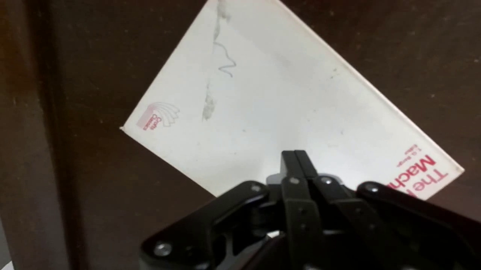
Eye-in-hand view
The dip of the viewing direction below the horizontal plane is 68°.
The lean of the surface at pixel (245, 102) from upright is 90°.
